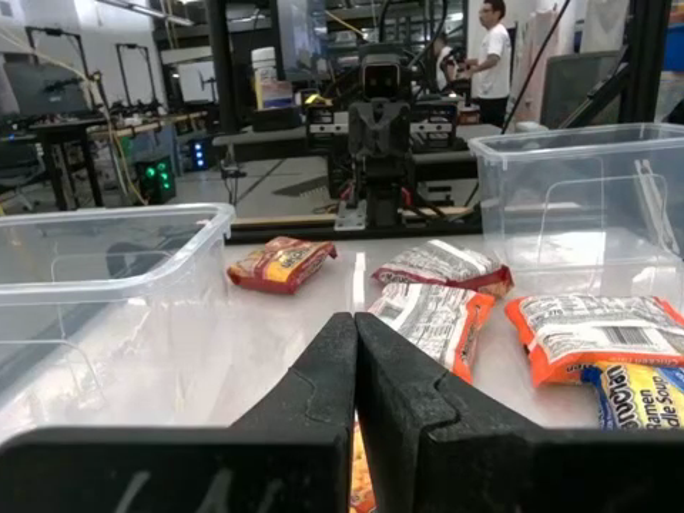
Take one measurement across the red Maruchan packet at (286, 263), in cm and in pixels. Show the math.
Real span ~ 11.9 cm
Opposite edges: (248, 288), (320, 242)
Span in the image = sqrt((320 - 248)**2 + (288 - 242)**2) = 85 px
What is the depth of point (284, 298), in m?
0.576
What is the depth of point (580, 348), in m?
0.354
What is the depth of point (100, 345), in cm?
28.3
